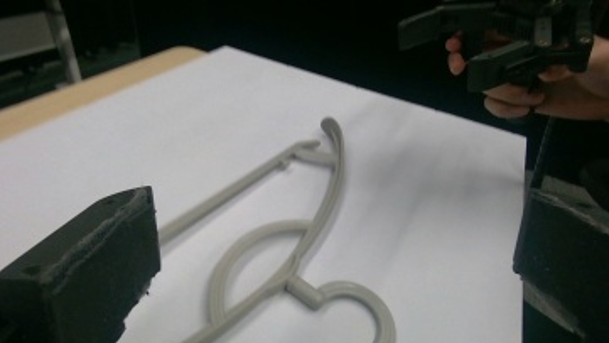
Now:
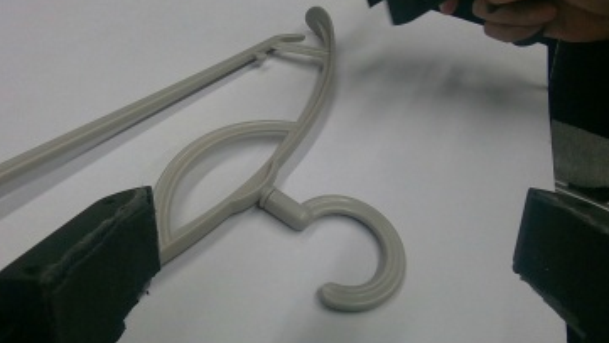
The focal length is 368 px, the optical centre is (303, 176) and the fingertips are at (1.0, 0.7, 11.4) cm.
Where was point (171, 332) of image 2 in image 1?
out of view
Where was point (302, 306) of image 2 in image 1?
out of view
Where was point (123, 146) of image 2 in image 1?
[186, 243]
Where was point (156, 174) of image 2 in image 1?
[211, 266]
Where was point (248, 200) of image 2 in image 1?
[279, 285]
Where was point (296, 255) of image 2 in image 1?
[313, 330]
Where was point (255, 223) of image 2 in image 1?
[283, 304]
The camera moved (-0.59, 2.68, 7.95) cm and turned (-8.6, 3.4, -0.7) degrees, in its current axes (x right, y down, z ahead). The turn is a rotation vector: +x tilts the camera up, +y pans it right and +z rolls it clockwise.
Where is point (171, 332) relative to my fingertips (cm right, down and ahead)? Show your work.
In image 1: out of view, so can't triangulate
Depth ~ 15.4 cm
Right of the camera = (x - centre x) * depth / focal length = (171 - 303) * 15.4 / 368 = -5.5 cm
Down from the camera = (y - centre y) * depth / focal length = (332 - 176) * 15.4 / 368 = 6.5 cm
From the fingertips = (right, down, depth) - fingertips = (-5.5, 6.5, 15.4) - (1.0, 0.7, 11.4) = (-6.5, 5.8, 4.0) cm
Would the fingertips close on that exact spot? no
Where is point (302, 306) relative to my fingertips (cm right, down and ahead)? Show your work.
In image 1: out of view, so can't triangulate
Depth ~ 17.1 cm
Right of the camera = (x - centre x) * depth / focal length = (302 - 303) * 17.1 / 368 = 0.0 cm
Down from the camera = (y - centre y) * depth / focal length = (306 - 176) * 17.1 / 368 = 6.0 cm
From the fingertips = (right, down, depth) - fingertips = (0.0, 6.0, 17.1) - (1.0, 0.7, 11.4) = (-1.0, 5.3, 5.7) cm
Would the fingertips close on that exact spot? no
